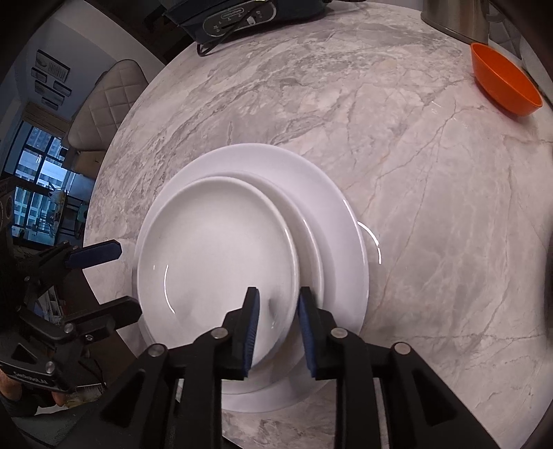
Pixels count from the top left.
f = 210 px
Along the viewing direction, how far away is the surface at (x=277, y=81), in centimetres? 20.6 centimetres
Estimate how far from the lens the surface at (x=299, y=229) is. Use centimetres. 12.7 centimetres
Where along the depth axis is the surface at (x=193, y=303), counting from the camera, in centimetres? 16.3 centimetres
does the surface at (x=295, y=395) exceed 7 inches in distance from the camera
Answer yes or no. no
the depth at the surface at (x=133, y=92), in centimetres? 60.8 centimetres
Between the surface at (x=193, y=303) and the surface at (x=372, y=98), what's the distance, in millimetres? 253 millimetres
